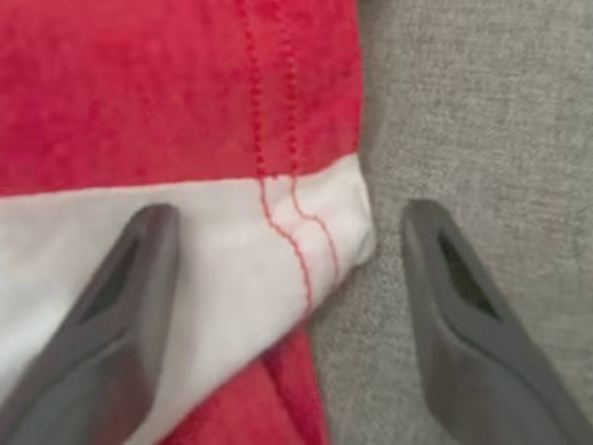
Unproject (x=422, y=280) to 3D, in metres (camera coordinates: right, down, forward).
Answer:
(0.017, 0.008, 0.093)

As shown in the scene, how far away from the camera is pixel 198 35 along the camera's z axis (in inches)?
4.30

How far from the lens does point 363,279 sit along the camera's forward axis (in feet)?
0.385

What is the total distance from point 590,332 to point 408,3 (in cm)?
7.8

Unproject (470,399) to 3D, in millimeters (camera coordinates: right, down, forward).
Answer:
(19, 19, 77)

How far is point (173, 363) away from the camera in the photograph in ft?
0.332

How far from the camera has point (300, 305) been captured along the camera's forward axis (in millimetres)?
108

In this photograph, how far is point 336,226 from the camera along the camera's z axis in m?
0.113

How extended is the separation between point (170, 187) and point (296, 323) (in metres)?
0.029

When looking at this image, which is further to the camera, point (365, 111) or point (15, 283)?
point (365, 111)

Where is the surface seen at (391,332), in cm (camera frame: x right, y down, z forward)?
(1.5, 1.7, 11.0)

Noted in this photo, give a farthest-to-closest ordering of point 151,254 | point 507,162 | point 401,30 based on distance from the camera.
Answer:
1. point 401,30
2. point 507,162
3. point 151,254

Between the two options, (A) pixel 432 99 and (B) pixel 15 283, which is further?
(A) pixel 432 99

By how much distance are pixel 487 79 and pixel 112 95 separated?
0.068 metres

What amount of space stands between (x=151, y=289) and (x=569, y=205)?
0.067 m

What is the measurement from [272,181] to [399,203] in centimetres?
2.3

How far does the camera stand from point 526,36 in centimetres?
13.4

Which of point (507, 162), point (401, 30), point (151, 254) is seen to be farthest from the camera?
point (401, 30)

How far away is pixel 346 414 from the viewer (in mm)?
104

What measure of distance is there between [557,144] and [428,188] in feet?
0.078

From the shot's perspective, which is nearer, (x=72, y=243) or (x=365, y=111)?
(x=72, y=243)

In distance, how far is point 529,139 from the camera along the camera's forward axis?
12.1 cm

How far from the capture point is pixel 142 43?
0.108 metres
